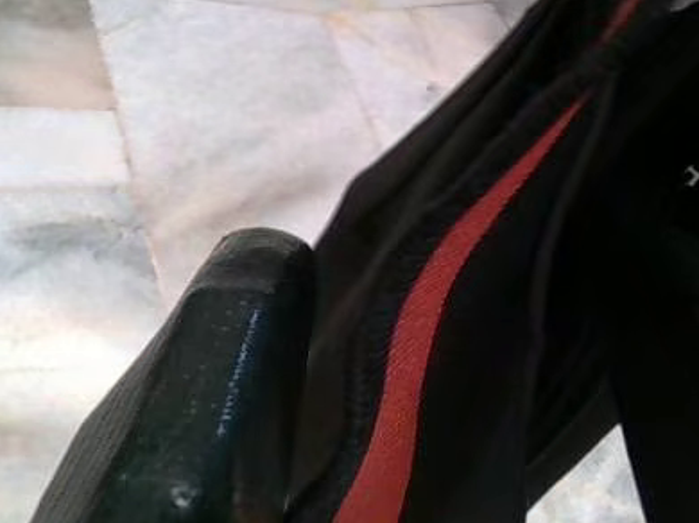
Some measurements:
the spot at x=396, y=470 z distance from camera: 90 mm
depth reading for the spot at x=341, y=131: 969 mm
camera depth of the spot at x=470, y=194: 77 mm
the spot at x=470, y=194–the spot at x=339, y=113 distance: 926 mm
depth of the spot at x=251, y=122: 939 mm
the spot at x=237, y=137 rearward offset from the spot at x=396, y=411: 838 mm
the spot at x=339, y=113 camera distance: 982 mm
